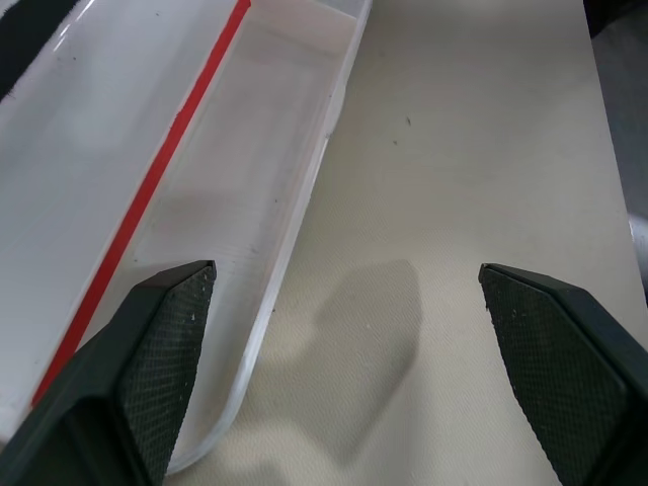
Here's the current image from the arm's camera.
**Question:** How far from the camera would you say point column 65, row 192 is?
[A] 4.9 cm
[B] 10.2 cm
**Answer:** B

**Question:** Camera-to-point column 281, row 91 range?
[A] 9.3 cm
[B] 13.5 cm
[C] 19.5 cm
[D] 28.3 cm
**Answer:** B

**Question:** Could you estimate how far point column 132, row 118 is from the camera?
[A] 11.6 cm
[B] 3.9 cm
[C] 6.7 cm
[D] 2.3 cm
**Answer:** A

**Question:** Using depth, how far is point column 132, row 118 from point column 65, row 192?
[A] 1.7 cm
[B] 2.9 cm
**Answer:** B

